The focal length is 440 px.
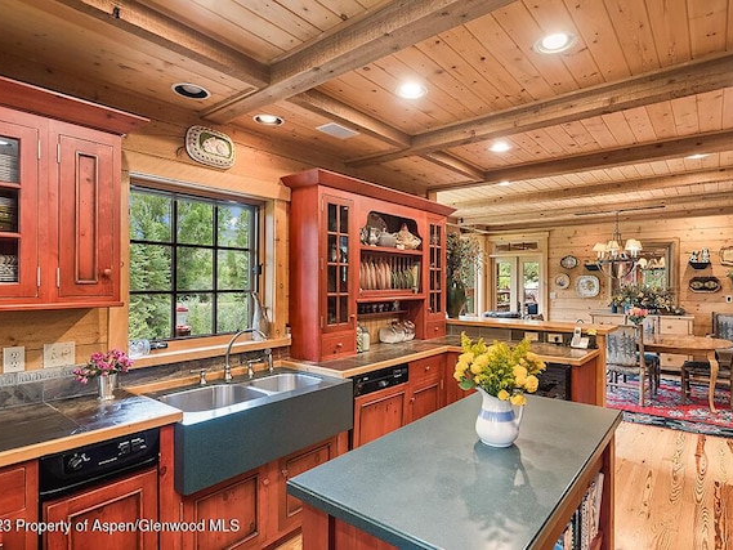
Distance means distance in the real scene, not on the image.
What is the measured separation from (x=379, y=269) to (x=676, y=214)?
18.6ft

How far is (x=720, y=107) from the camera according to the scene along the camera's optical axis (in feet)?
8.66

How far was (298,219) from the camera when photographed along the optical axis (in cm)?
320

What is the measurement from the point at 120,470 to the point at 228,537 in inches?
28.0

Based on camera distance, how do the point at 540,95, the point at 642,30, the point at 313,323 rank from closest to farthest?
the point at 642,30 → the point at 540,95 → the point at 313,323

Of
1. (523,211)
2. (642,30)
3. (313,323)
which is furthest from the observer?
(523,211)

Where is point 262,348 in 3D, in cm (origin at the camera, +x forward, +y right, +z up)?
(304, -71, -50)

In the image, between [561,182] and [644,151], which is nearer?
[644,151]

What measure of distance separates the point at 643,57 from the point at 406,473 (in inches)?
83.7

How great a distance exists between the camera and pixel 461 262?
4735mm

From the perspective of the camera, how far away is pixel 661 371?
6664 millimetres

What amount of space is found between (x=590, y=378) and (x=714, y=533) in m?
1.20

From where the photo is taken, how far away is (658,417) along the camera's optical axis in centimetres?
466

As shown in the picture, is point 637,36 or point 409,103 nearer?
point 637,36

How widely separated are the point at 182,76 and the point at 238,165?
79cm

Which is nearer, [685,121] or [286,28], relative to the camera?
[286,28]

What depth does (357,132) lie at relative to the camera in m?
2.97

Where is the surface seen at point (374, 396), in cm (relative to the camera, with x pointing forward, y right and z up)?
(308, 6, -84)

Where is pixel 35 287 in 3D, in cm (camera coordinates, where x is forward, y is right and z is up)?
(187, -138, -5)

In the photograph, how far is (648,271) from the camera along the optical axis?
724 cm

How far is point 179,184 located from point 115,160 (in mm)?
616

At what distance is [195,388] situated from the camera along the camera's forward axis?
257 cm

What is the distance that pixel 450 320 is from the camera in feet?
15.0
